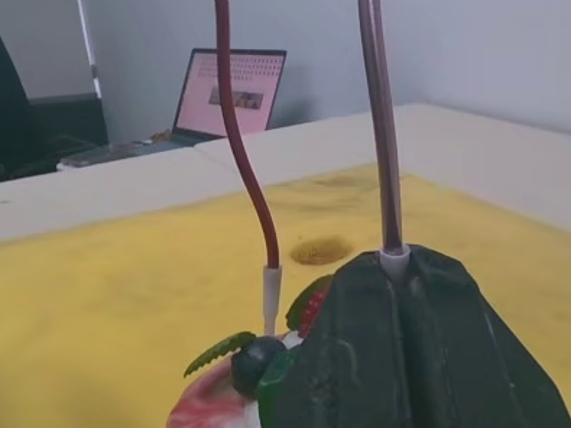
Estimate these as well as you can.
Prompt: How far does the camera sit from the point at (83,239)? Give it in cm.
Response: About 45.0 centimeters.

Prompt: Compared with the point at (286,392), is the point at (471,236) farther from the camera? Reply YES or NO.
Response: YES.

Prompt: Ranking the point at (86,237) and the point at (369,284) by distance from the camera, which comes out farther?
Response: The point at (86,237).

